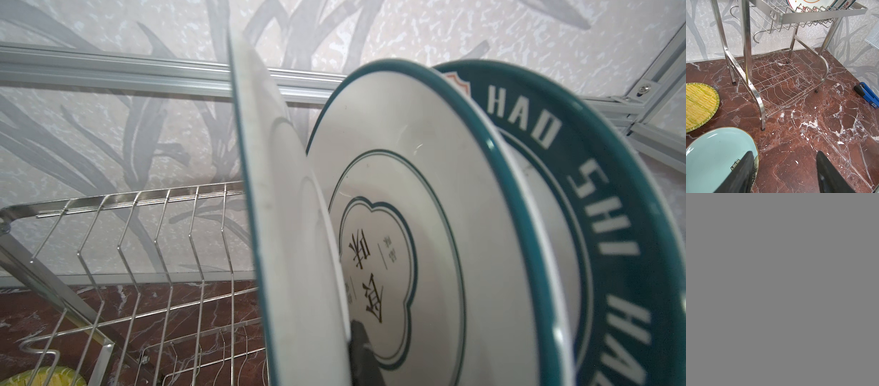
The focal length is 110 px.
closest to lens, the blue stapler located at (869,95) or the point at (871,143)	The point at (871,143).
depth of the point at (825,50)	80 cm.
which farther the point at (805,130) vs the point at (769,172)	The point at (805,130).
